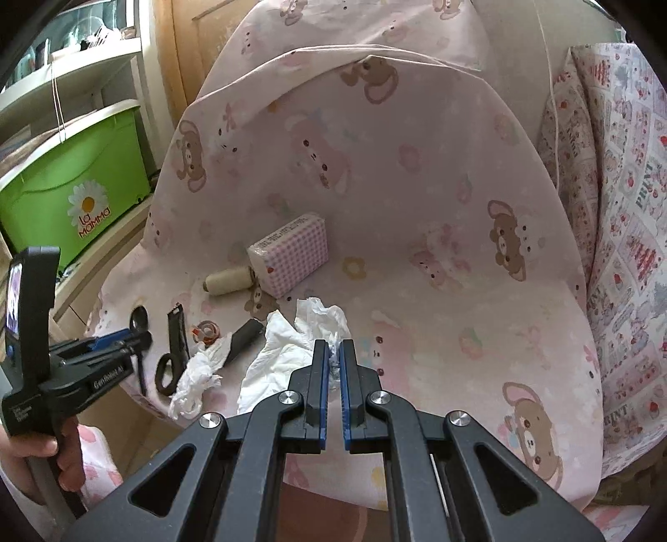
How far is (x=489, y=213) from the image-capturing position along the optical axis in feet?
0.728

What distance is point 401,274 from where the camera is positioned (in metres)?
0.244

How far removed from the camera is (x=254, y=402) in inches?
4.58

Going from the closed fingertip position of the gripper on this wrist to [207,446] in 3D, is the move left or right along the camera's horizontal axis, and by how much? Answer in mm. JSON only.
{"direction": "left", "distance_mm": 35}

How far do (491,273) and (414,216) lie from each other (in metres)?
0.102

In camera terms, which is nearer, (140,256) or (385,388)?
(385,388)

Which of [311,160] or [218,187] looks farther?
[218,187]

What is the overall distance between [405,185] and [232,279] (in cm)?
18.7

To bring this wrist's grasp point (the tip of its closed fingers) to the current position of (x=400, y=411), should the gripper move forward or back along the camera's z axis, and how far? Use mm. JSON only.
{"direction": "back", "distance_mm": 60}

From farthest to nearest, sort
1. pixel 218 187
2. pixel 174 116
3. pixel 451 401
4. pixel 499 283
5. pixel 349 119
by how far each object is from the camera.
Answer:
1. pixel 174 116
2. pixel 218 187
3. pixel 499 283
4. pixel 349 119
5. pixel 451 401

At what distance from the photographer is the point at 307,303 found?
0.156 meters

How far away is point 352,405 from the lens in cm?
7.4

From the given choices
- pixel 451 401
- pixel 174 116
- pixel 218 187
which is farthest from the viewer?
pixel 174 116

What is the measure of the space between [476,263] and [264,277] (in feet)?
0.700

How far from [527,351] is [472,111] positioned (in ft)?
0.696

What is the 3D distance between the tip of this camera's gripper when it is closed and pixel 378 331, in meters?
0.078

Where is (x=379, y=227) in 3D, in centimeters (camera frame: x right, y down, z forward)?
(4.6, -5.4, 24.8)

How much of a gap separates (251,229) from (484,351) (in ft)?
0.906

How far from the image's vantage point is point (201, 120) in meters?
0.232

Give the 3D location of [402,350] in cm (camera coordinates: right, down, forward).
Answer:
(5.3, 5.2, 18.4)

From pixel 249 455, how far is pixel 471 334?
18.9 centimetres

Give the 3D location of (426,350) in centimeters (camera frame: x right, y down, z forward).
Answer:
(7.1, 5.3, 18.0)

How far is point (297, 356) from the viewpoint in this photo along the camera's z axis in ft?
0.419

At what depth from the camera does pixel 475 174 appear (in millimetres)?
201

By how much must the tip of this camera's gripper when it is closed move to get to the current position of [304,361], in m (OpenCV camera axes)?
(-0.016, 0.004, -0.005)

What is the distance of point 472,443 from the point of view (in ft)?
0.169

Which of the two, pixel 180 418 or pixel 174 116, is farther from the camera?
pixel 174 116
